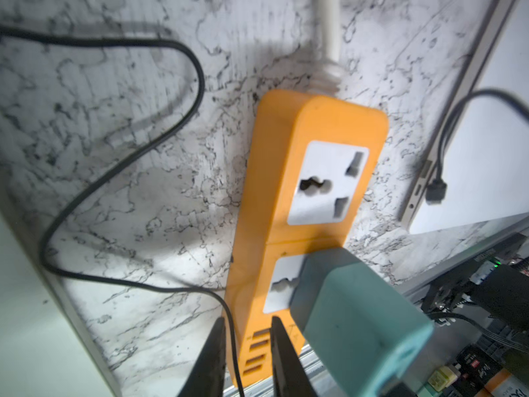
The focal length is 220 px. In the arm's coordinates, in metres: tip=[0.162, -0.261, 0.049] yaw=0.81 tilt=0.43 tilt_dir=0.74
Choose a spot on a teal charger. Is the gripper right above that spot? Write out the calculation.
Teal charger: pixel (358, 327)
Spot straight below the gripper: (215, 267)
Error right in the picture ≈ 0.034 m
Error up in the picture ≈ 0.013 m (as if seen from straight overhead; perspective puts the point's pixel below the landing spot)
Picture right, in the arm's axes = (cos(yaw), sin(yaw)) = (cos(0.81), sin(0.81)) = (0.689, 0.724)
Picture up, in the arm's axes = (-sin(yaw), cos(yaw)) = (-0.724, 0.689)
Move = error right × picture right + error up × picture up = 0.034 × (0.689, 0.724) + 0.013 × (-0.724, 0.689) = (0.014, 0.034) m
Target = tip + move = (0.162, -0.261) + (0.014, 0.034) = (0.176, -0.227) m
Distance to move = √(0.014² + 0.034²) = 0.037 m
Lined up (within 0.02 m)? 0.037 ≥ 0.02, so no
